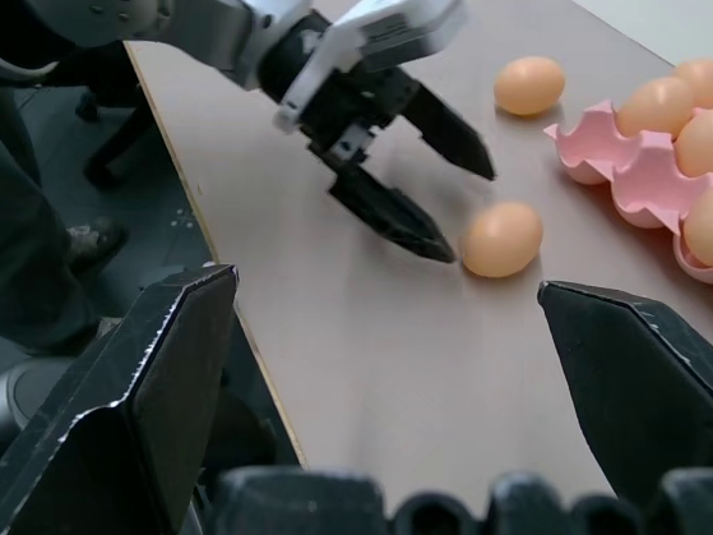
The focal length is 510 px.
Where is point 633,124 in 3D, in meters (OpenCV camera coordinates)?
(0.171, -0.088, 0.306)

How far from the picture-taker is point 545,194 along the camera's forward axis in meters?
0.314

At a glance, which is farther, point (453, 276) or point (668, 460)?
point (453, 276)

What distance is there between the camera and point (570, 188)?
317 mm

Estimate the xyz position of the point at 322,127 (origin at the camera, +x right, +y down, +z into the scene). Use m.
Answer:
(-0.018, -0.072, 0.256)

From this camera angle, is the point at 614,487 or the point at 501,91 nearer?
the point at 614,487

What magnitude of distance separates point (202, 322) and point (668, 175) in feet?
0.972

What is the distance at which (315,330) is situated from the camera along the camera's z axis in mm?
265

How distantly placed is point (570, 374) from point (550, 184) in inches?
9.92

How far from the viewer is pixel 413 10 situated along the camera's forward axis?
20.1 cm

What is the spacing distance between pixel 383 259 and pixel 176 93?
240mm

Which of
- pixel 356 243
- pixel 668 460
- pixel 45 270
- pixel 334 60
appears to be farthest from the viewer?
pixel 45 270

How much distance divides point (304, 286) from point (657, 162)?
21.6cm

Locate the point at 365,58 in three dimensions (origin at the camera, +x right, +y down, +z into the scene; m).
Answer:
(0.004, -0.096, 0.226)

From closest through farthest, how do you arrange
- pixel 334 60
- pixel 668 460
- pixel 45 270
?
pixel 668 460 → pixel 334 60 → pixel 45 270

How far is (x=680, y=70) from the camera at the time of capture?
323 mm

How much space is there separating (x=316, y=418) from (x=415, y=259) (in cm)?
10.6

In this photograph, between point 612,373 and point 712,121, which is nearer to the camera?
point 612,373

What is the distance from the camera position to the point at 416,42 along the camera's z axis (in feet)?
0.695

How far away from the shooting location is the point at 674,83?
30.9cm

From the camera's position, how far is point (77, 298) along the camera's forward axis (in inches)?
40.29

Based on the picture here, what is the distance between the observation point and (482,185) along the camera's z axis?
1.052 ft

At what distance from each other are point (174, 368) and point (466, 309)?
21.6cm
